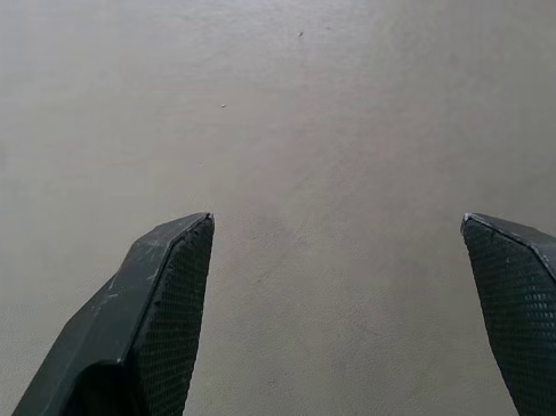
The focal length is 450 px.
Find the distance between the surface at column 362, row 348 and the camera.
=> 4.3 in
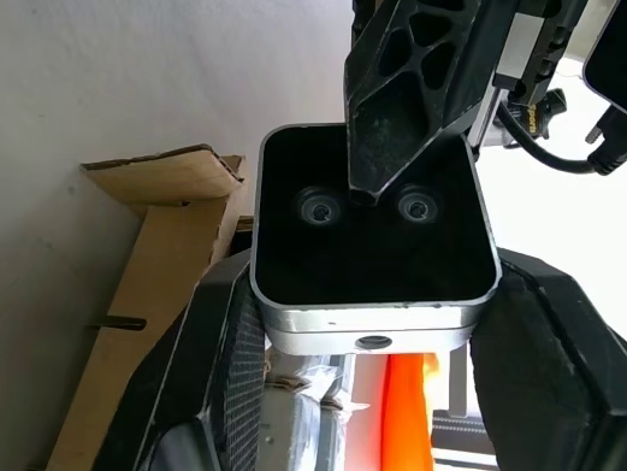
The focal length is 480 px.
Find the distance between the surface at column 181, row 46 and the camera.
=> 8.2 in
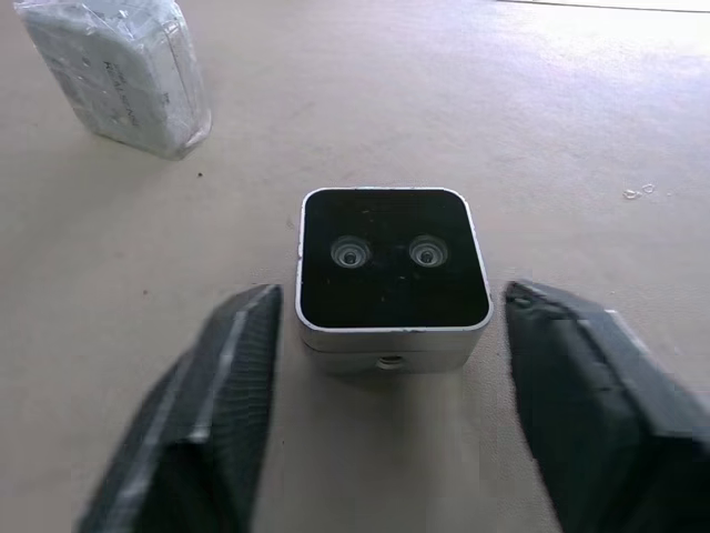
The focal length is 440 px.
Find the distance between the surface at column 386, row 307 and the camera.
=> 3.7 in
